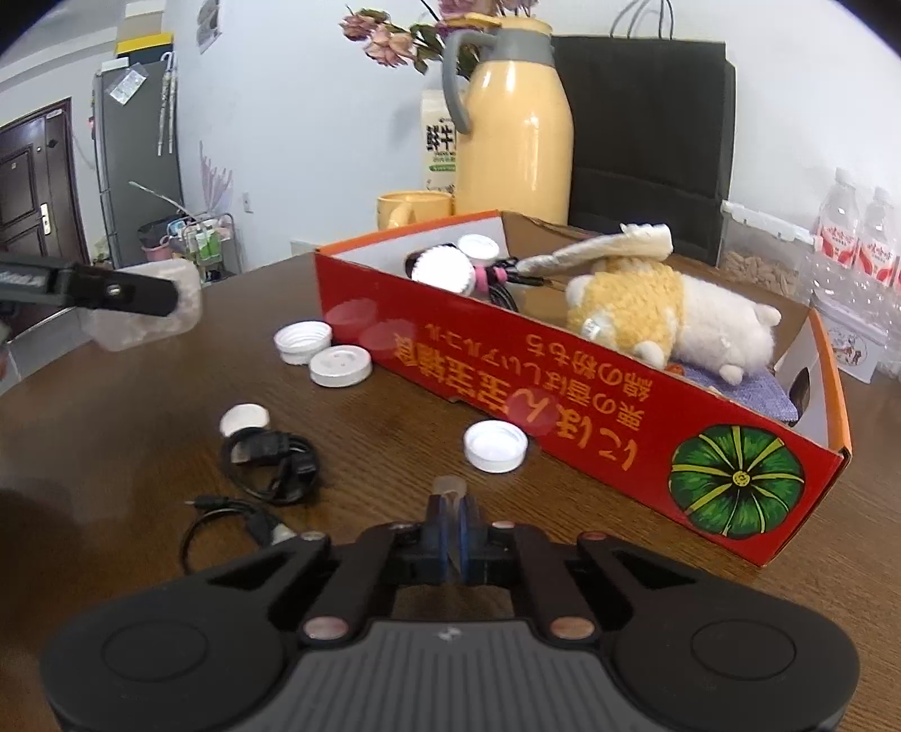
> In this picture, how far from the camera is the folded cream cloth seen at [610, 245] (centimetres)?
The depth is 19.6 cm.
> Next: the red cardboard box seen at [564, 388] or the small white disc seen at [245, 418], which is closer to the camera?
The red cardboard box, by the look of it.
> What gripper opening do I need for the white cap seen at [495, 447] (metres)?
Something like 0.031 m.
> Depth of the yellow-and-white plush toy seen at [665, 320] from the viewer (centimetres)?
Looks like 17.4 cm.
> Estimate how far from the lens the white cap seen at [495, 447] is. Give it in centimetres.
It's about 20.1 cm away.
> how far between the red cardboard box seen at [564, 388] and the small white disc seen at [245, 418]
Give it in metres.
Straight line: 0.167 m.
